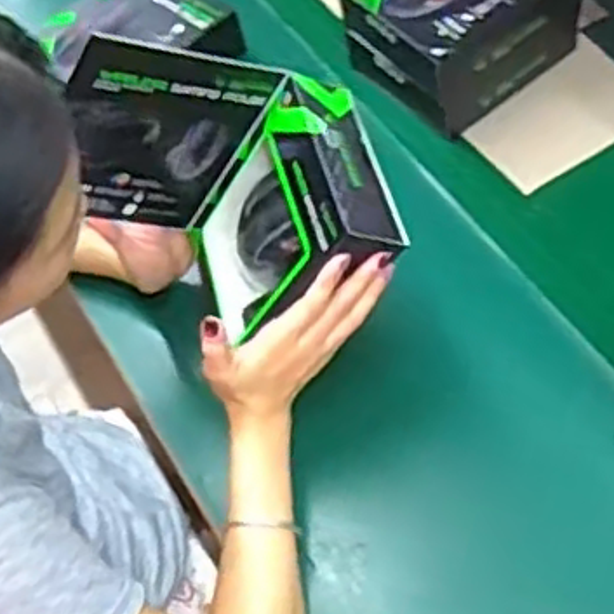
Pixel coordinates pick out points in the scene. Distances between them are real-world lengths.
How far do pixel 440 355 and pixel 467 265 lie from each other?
0.079 m

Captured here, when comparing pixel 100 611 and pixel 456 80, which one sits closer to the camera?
pixel 100 611

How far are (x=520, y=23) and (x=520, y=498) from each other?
0.451 meters

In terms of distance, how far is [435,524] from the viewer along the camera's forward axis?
0.762 meters

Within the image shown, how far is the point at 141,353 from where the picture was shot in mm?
861

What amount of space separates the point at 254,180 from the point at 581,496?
0.357 m

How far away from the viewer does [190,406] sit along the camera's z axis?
85.8 cm

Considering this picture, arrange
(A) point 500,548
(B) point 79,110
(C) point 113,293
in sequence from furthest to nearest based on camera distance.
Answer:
1. (C) point 113,293
2. (A) point 500,548
3. (B) point 79,110

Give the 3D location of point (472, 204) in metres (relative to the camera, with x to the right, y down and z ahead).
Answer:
(0.156, -0.097, 0.911)

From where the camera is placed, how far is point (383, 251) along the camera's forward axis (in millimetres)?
664

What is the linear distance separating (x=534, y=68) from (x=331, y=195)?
1.359 feet

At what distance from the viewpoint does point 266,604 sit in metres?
0.679

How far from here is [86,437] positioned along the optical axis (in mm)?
944

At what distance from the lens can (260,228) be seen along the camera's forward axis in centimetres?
75.7

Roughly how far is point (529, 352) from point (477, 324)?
0.161 feet

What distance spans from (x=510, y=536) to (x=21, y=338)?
3.691 feet

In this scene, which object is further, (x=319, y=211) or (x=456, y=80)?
(x=456, y=80)

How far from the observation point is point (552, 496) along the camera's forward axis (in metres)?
0.742

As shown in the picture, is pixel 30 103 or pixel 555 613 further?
pixel 555 613

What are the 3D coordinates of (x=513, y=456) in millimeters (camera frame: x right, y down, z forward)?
(166, 120, 761)

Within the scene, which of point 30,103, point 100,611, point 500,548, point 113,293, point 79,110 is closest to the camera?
point 30,103

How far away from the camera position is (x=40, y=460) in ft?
2.358

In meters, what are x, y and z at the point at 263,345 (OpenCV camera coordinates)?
(-0.030, 0.027, 0.683)
